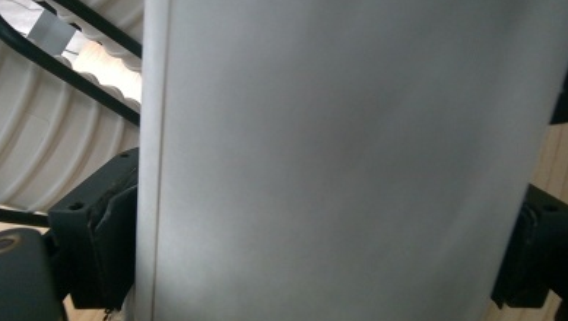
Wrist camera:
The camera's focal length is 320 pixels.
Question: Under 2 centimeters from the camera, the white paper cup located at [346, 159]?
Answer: no

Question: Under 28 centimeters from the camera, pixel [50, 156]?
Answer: yes

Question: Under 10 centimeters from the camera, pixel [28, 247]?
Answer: yes

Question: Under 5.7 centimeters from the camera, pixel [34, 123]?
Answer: no

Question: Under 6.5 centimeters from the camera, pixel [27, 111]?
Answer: no

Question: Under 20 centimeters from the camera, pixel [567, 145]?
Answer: yes

